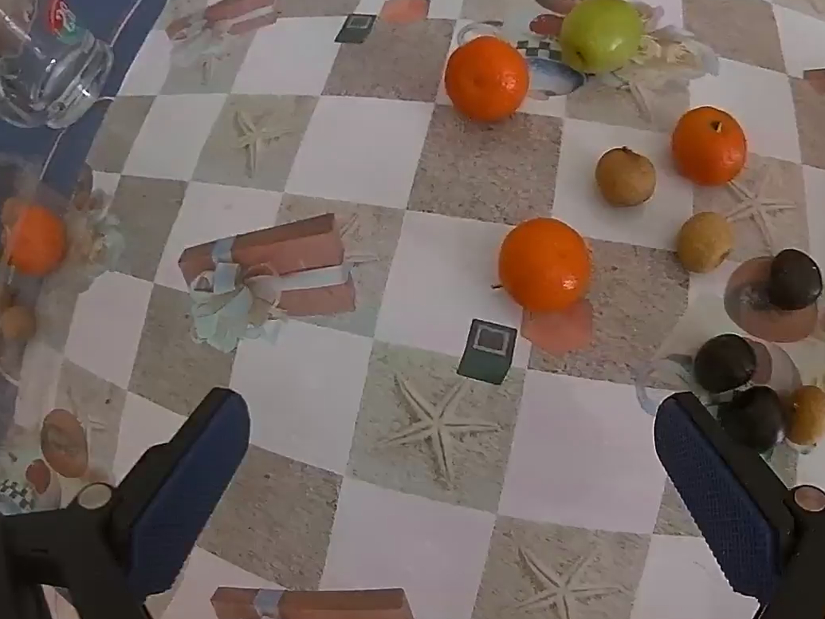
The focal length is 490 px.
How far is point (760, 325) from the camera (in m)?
0.19
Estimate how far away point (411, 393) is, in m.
0.20
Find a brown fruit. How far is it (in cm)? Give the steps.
Pixel: (622, 174)
Edges: (625, 147), (625, 206)
Span in the image = 206 − 147 = 59 px
Actual span ≈ 2.5 cm
Distance from the camera = focal length × actual span / span in the image = 490 × 2.5 / 59 = 20.8 cm
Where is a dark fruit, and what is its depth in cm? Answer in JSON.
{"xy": [724, 361], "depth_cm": 16.8}
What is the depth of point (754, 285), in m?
0.19
